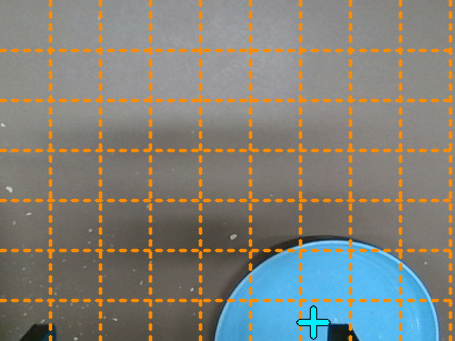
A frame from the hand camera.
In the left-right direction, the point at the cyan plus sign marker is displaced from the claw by 0.09 m right.
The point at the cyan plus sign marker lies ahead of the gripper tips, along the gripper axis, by 0.24 m.
